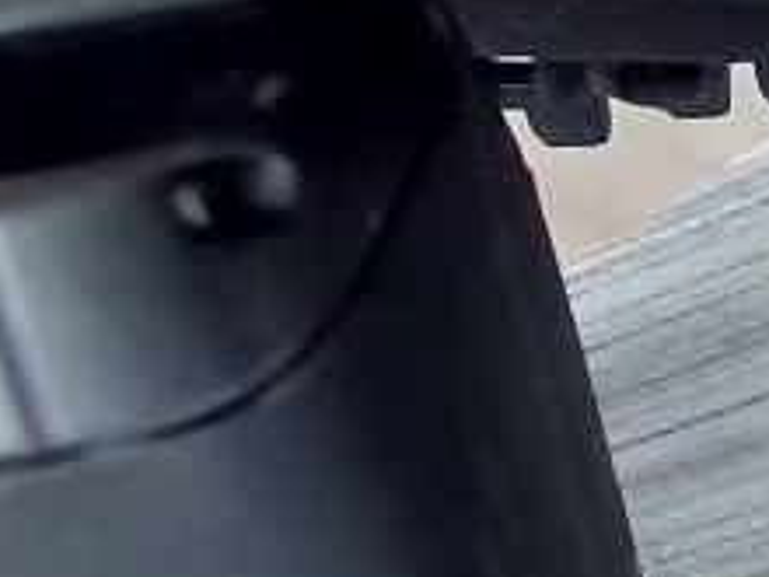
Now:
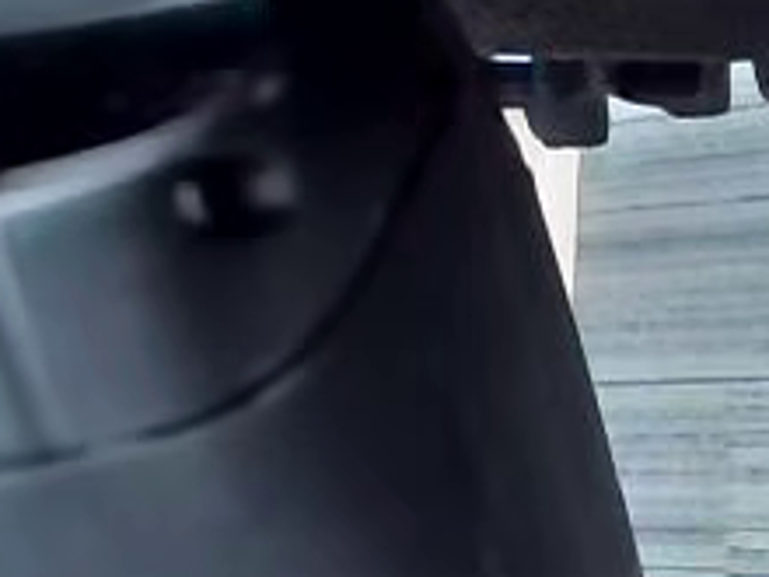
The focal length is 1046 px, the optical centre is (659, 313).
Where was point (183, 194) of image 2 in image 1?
on the gripper
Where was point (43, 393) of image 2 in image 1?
moved
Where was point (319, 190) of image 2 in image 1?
on the gripper
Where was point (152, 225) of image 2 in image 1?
on the gripper
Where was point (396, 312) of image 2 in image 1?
on the gripper
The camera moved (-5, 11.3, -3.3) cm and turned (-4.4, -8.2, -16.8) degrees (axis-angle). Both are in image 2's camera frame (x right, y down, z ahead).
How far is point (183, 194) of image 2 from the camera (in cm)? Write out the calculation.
In image 1: it moves with the camera, so can't triangulate
Estimated depth ≈ 3.9 cm
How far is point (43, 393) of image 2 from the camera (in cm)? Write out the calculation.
In image 1: it moved, so can't triangulate
Estimated depth ≈ 3.9 cm
